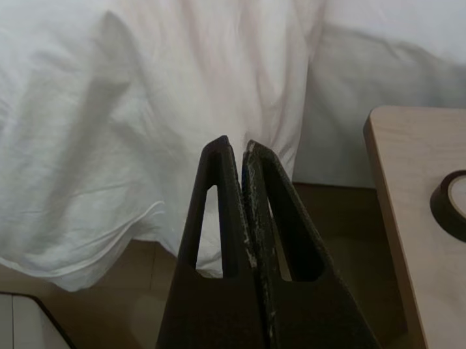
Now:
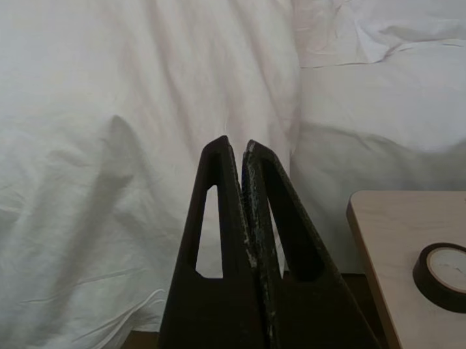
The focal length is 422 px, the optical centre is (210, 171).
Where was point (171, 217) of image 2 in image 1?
[172, 132]
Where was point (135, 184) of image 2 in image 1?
[133, 93]
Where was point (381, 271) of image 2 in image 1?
[397, 197]
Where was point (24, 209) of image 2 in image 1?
[9, 117]
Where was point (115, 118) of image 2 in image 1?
[107, 14]
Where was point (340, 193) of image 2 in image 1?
[358, 104]
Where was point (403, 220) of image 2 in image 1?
[425, 141]
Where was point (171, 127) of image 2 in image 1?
[173, 27]
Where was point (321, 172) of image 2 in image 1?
[340, 82]
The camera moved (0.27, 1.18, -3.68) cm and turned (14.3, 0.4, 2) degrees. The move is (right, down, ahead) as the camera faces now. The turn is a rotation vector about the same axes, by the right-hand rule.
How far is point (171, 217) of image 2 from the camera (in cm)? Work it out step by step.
Same point in image 1: (172, 132)
Lens distortion: small
Corrected for the turn = (172, 132) rotated by (-14.3, -0.4, -2) degrees = (169, 239)
Disparity in y = 239 - 217 = 22 px
Pixels from centre = 239 - 171 = 68 px
Depth = (focal length × move down - pixels from centre × move ahead) / disparity = (422 × 1.18 - 68 × (-3.68)) / 22 = (497.96 - (-250.24)) / 22 = 748.2 / 22 = 34.0 cm
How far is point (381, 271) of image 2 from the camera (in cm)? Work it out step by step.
Same point in image 1: (397, 197)
Lens distortion: small
Corrected for the turn = (397, 197) rotated by (-14.3, -0.4, -2) degrees = (405, 299)
Disparity in y = 299 - 271 = 28 px
Pixels from centre = 299 - 171 = 128 px
Depth = (focal length × move down - pixels from centre × move ahead) / disparity = (422 × 1.18 - 128 × (-3.68)) / 28 = (497.96 - (-471.04)) / 28 = 969 / 28 = 34.6 cm
